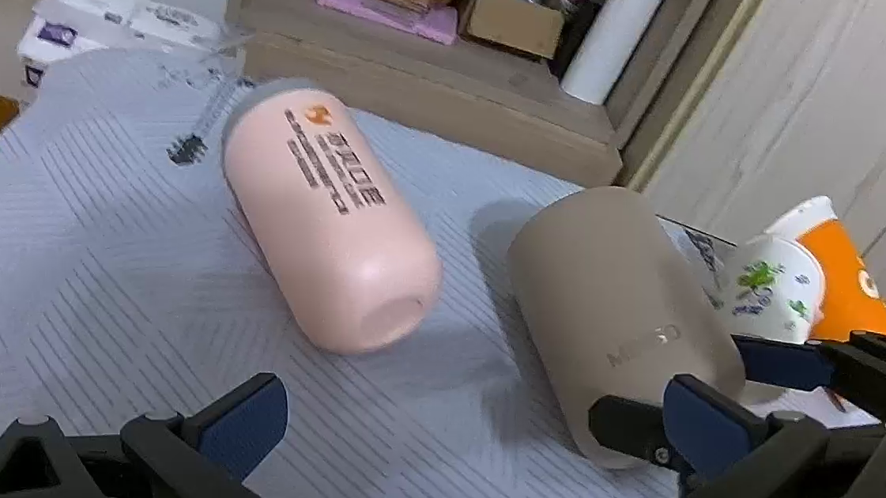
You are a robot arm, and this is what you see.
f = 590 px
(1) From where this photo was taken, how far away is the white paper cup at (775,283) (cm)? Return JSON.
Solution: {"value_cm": 29.3}
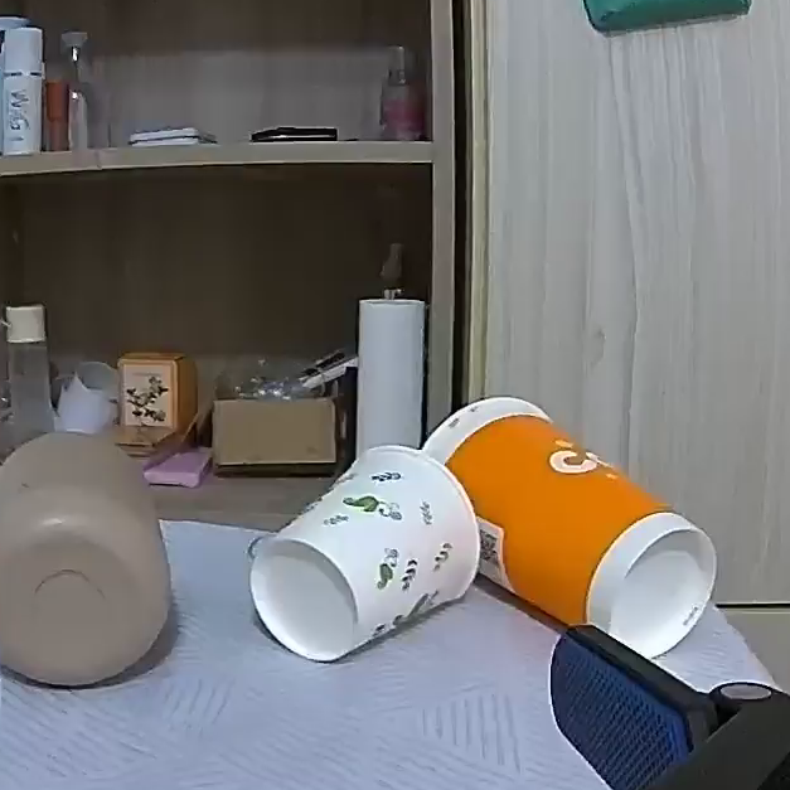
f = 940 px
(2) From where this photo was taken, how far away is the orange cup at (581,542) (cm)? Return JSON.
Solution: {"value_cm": 35.9}
